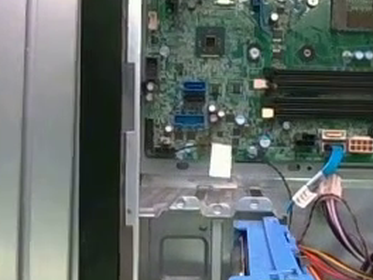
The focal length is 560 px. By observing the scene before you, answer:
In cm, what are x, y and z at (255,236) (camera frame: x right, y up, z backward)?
(2.7, -3.7, -21.3)

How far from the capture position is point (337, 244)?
413 millimetres

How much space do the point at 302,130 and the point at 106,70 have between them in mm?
189

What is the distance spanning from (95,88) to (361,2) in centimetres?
23.5

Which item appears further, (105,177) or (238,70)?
(238,70)

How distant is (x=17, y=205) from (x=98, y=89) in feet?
0.709

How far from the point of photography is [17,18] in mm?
440

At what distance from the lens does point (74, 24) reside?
436mm

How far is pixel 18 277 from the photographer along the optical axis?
0.443m

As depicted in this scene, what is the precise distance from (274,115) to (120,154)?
0.568 feet

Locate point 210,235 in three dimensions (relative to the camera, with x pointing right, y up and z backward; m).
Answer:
(0.018, -0.073, -0.426)

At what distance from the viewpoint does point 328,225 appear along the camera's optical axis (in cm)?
41.4

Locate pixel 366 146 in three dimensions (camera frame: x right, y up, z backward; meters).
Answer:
(0.130, -0.005, -0.392)

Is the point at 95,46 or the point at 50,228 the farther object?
the point at 50,228

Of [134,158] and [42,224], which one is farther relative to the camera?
[42,224]

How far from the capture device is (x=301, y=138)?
39.7 cm

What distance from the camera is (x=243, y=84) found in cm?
40.9

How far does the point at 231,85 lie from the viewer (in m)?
0.409

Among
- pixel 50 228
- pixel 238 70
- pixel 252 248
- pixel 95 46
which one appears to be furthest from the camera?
pixel 50 228

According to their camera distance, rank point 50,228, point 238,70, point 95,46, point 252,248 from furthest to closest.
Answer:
point 50,228 > point 238,70 > point 95,46 > point 252,248

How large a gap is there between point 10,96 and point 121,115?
21.1 centimetres

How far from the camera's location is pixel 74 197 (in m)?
0.438

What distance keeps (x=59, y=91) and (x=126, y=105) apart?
0.188 m
